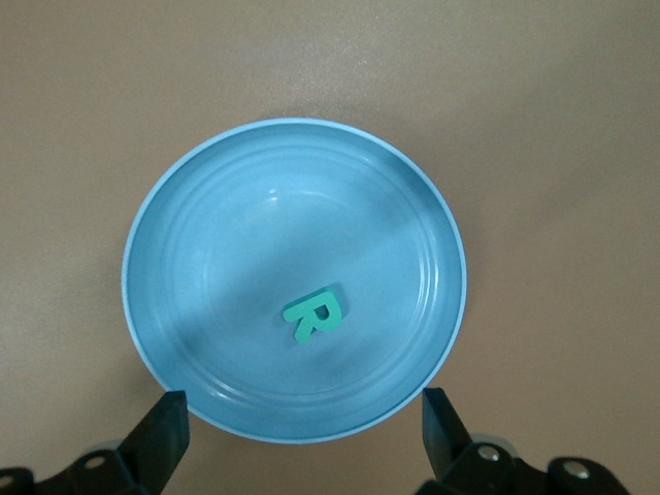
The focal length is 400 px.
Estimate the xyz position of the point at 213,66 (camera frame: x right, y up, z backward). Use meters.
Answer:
(-0.066, 0.103, -0.223)

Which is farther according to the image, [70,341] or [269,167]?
[70,341]

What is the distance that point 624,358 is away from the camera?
28.4cm

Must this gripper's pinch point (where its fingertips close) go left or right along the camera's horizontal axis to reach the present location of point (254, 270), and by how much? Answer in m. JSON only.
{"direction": "left", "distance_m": 0.037}

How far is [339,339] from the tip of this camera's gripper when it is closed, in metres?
0.097

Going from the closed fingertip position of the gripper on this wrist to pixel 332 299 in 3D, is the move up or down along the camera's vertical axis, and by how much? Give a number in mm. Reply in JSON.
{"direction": "up", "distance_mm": 29}

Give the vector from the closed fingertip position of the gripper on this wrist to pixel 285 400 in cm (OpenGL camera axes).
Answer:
(-2.0, -4.0, -9.9)

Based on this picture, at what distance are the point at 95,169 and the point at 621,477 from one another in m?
0.435

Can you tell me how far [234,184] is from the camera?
232 mm

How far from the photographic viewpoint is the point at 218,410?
249 mm

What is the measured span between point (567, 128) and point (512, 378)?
17.2 cm

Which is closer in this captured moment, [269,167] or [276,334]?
[269,167]

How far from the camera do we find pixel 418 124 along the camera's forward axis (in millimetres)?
237

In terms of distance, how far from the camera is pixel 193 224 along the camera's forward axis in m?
0.236

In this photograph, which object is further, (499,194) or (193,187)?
(499,194)

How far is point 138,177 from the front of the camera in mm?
234

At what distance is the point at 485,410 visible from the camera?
0.941 ft

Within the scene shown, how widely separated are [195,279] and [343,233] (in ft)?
0.313

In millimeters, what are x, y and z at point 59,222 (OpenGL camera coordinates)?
(-163, 16, -237)

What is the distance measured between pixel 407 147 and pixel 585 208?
0.124 m

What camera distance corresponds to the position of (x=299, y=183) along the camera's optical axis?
0.235 metres

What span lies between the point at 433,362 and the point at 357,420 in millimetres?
62

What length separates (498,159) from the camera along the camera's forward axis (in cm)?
24.5

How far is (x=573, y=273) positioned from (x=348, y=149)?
0.175 meters

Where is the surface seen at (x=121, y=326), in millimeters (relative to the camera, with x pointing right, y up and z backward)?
(-135, -50, -254)
